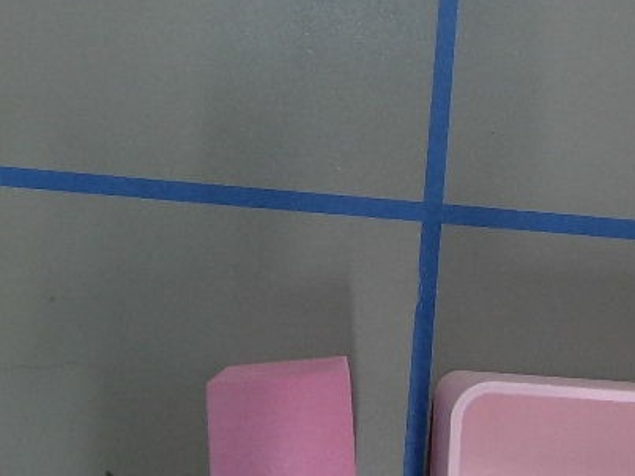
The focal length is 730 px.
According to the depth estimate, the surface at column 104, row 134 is 14.8 in from the camera.
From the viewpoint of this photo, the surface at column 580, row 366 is 14.4 in away.
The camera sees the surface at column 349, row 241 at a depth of 14.6 in.
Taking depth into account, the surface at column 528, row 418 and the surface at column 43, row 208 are 10.5 in apart.
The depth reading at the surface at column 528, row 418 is 14.4 in.
